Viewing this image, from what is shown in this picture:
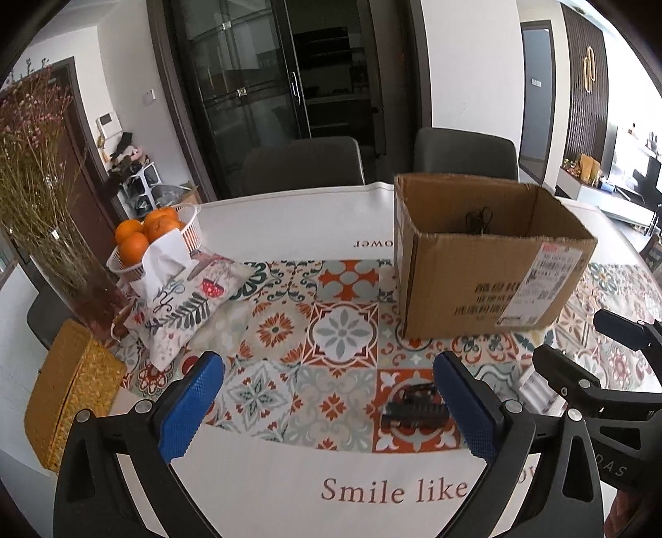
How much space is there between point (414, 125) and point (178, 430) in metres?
1.65

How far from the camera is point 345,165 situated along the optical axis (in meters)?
0.66

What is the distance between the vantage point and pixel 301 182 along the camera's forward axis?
27.57 inches

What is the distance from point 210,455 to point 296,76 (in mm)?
1638

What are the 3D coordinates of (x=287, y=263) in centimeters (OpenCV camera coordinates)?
(-7.2, -3.1, 44.6)

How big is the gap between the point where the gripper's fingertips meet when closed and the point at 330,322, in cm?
21.1

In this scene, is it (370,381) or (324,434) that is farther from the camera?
(370,381)

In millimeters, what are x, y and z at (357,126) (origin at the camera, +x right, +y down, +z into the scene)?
(374, -1996, 2841)

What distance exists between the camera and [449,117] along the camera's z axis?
107.5 cm

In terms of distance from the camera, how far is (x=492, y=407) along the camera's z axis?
63 millimetres

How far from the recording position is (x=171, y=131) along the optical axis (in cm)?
127.3

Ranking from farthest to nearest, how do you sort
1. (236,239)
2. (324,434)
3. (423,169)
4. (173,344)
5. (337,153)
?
(423,169)
(337,153)
(236,239)
(173,344)
(324,434)

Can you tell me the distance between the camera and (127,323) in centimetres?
33.6

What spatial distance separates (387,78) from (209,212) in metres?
1.33

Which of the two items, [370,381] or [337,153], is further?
[337,153]

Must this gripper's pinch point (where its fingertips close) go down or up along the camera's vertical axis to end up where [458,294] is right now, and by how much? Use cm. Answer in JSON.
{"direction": "up", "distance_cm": 2.1}

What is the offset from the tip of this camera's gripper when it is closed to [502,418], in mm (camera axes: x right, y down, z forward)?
(56, 9, -73)

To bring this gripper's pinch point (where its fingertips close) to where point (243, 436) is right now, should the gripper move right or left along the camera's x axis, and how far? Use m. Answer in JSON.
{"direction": "left", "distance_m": 0.097}

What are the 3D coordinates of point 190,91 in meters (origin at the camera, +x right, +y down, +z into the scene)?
(-0.910, -1.260, 1.146)

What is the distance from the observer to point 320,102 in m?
2.66

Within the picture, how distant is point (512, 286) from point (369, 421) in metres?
0.21

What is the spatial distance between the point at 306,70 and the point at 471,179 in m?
3.44

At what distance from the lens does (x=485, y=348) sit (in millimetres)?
274

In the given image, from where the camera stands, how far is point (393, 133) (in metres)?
1.41

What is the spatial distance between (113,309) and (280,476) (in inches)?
17.87

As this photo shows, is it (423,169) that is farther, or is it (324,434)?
(423,169)

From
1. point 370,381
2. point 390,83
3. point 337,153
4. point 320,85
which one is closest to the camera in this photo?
point 370,381
